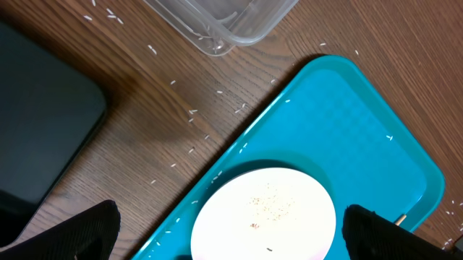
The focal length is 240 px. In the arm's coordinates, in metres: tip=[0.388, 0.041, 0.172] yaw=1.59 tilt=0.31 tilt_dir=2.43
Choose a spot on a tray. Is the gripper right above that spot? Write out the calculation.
Tray: pixel (328, 132)
Spot straight below the gripper: (197, 126)
Offset right in the image: about 0.164 m
Offset up in the image: about -0.013 m
Image right, in the arm's axes = (cos(yaw), sin(yaw)) = (cos(1.59), sin(1.59)) = (-0.019, 1.000)
Image up, in the arm's axes = (-sin(yaw), cos(yaw)) = (-1.000, -0.019)
Move = offset right * image right + offset up * image up = 0.164 * (-0.019, 1.000) + (-0.013) * (-1.000, -0.019) = (0.010, 0.164) m
Goal = tip + move = (0.388, 0.041) + (0.010, 0.164) = (0.398, 0.205) m
Length of the move = sqrt(0.010^2 + 0.164^2) = 0.164 m
Lined up (within 0.02 m)? 0.164 >= 0.02, so no
